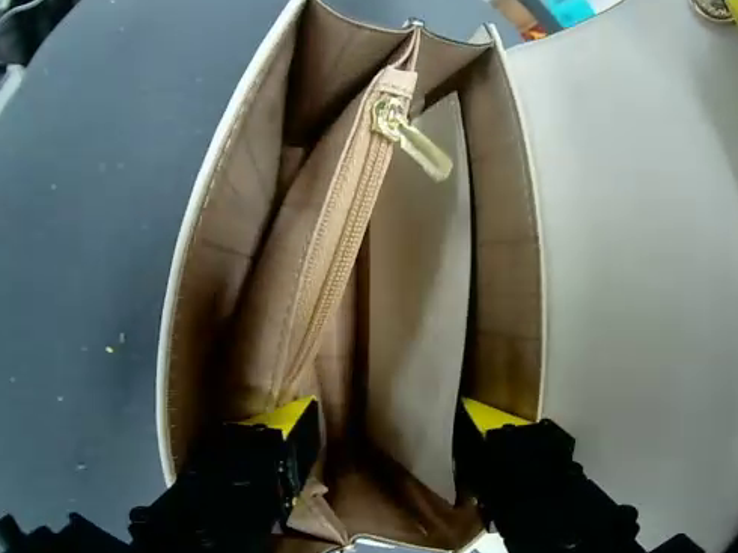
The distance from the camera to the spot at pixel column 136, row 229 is 5.3 in.
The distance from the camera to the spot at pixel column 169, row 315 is 2.6 in.
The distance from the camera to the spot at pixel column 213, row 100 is 6.2 in.
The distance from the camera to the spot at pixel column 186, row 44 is 5.7 in.
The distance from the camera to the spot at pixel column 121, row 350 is 4.9 in.
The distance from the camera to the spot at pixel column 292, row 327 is 3.2 in.
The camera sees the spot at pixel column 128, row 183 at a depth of 5.2 in.
